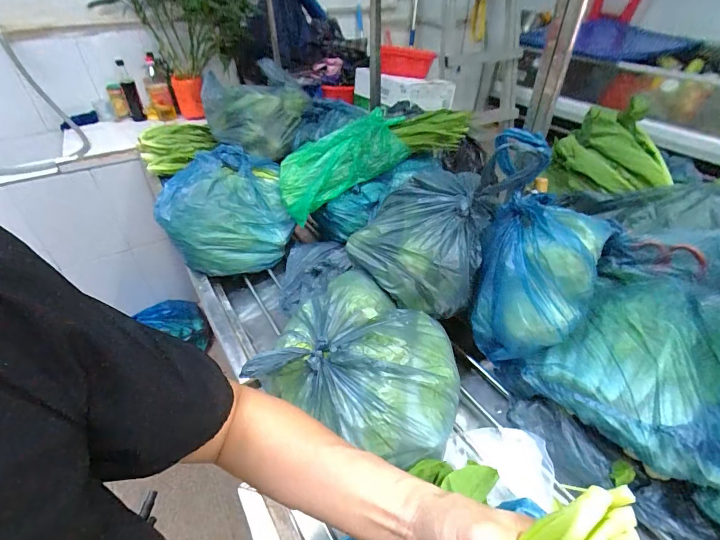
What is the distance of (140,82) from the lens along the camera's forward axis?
1.641 m

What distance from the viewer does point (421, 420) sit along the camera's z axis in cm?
44.6

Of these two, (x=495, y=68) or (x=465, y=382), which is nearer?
(x=465, y=382)

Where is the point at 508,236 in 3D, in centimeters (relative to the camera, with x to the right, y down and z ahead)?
(21.1, -4.8, 53.1)

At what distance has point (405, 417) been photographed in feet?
1.444

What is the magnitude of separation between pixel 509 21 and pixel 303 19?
1.214 metres

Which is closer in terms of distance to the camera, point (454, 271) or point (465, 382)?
point (454, 271)

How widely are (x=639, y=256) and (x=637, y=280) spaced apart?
0.126ft

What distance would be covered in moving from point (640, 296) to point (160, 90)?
187.4 centimetres

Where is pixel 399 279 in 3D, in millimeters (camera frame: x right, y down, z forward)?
(56, 14, 534)

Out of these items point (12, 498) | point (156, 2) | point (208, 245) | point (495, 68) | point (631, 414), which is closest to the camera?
point (12, 498)

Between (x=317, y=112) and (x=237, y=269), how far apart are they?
1.613 feet

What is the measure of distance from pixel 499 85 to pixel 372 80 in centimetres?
139.0

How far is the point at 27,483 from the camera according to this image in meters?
0.141

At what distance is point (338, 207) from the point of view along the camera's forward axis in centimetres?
79.8

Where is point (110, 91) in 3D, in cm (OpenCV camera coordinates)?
(-111.4, -79.5, 166.0)

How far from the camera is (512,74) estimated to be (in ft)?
6.575

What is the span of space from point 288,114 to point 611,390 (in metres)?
1.049

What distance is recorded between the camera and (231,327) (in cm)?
71.6

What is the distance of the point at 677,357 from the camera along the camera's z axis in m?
0.444

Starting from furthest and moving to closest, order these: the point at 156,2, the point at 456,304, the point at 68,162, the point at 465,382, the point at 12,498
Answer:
the point at 156,2, the point at 68,162, the point at 465,382, the point at 456,304, the point at 12,498

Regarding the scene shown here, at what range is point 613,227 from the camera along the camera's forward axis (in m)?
0.586

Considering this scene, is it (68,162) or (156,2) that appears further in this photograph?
(156,2)
